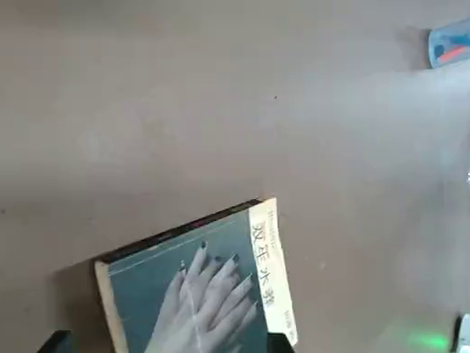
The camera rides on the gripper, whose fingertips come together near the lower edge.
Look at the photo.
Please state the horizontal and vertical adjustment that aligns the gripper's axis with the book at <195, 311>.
right: 1.0 centimetres / down: 3.4 centimetres
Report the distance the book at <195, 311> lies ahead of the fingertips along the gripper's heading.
about 12.2 centimetres
